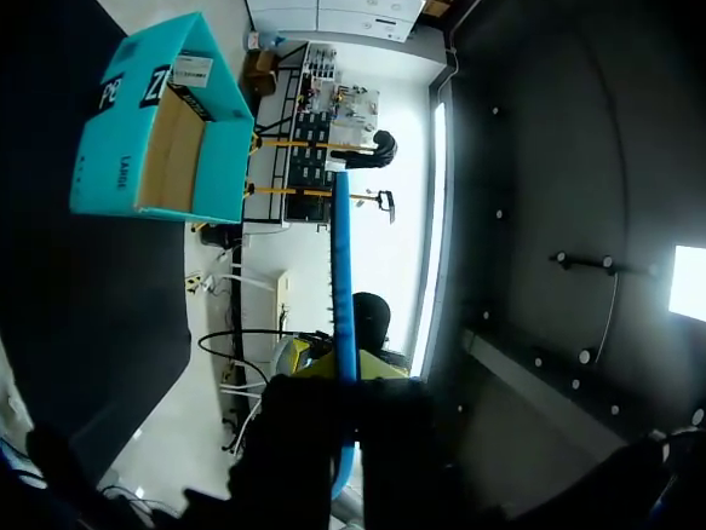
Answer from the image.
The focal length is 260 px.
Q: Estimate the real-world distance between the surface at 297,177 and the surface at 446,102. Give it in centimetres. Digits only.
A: 235.2
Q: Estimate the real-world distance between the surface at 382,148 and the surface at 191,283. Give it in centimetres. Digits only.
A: 217.5
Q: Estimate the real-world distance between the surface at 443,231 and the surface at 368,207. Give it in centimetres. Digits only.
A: 96.4
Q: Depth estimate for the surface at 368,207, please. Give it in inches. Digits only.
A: 120.8
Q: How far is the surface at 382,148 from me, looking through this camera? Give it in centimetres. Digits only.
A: 227.6
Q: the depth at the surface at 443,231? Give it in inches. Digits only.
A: 115.2
